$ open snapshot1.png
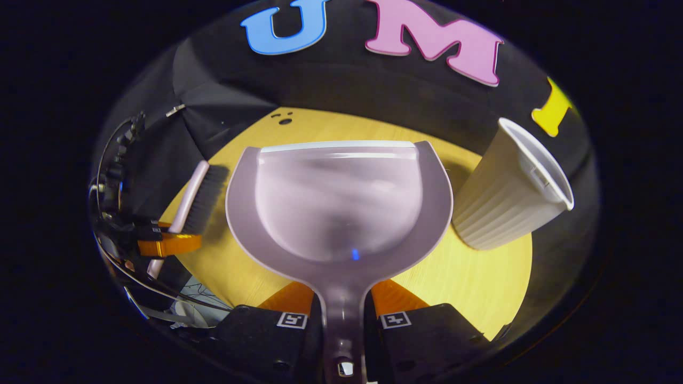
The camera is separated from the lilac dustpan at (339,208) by 162 mm.
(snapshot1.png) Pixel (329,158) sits 172 mm from the camera.
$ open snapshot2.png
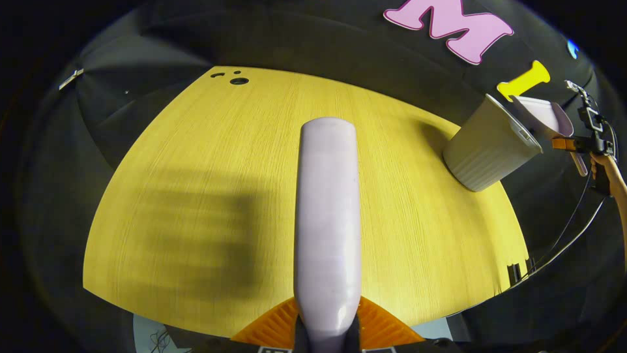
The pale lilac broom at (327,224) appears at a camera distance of 108 mm.
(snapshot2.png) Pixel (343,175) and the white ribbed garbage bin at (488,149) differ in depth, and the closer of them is pixel (343,175).
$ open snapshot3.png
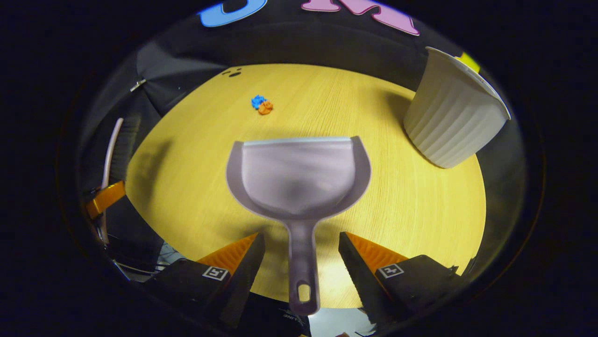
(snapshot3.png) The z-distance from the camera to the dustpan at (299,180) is 204 mm.
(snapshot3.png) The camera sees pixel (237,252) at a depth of 97 mm.
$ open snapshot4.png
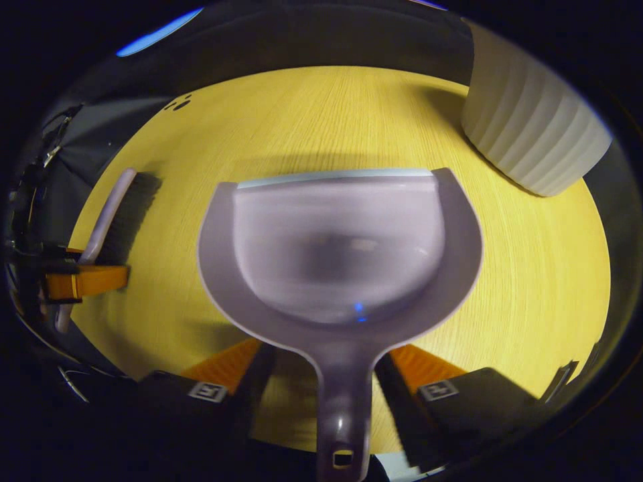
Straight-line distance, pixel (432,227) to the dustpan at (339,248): 75 mm.
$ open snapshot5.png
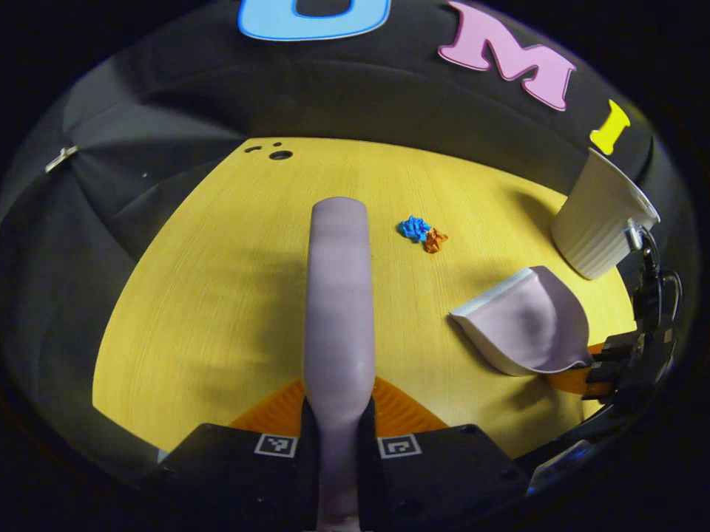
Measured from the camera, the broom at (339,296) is 113 mm away.
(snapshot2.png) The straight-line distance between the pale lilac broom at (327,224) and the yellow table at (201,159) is 299 mm.
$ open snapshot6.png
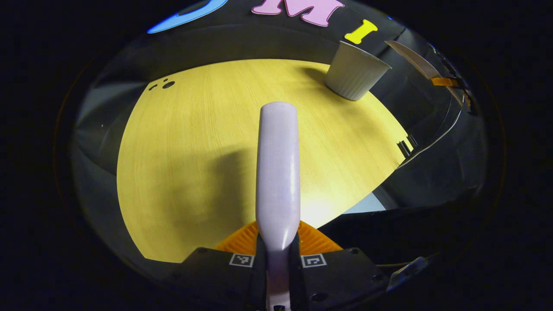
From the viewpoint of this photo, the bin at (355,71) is 296 mm away.
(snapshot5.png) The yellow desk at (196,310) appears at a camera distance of 226 mm.
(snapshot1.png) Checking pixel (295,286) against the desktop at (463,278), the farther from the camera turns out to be the desktop at (463,278).
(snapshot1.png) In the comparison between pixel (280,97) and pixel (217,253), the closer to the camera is pixel (217,253).
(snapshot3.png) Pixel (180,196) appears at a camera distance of 195 mm.
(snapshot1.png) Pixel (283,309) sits 75 mm from the camera.
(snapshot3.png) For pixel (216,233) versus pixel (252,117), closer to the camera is pixel (216,233).
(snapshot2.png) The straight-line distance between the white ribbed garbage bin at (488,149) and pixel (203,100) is 669 mm.
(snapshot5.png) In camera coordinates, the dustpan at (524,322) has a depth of 254 mm.
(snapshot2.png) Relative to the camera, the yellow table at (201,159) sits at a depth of 322 mm.
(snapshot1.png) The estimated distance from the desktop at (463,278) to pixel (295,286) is 323 mm.
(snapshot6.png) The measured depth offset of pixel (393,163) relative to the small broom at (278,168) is 217 mm.
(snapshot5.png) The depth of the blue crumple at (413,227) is 327 mm.
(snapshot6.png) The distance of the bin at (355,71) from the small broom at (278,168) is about 440 mm.
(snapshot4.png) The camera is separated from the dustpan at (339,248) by 154 mm.
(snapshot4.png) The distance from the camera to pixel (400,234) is 151 mm.
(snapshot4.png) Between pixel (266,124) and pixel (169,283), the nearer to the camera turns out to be pixel (169,283).
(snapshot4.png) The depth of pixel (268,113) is 236 mm.
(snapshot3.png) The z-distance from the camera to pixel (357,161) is 208 mm.
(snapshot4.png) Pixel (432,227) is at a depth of 149 mm.
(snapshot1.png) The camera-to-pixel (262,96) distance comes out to 495 mm.
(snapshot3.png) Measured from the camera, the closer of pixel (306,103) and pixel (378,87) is pixel (306,103).
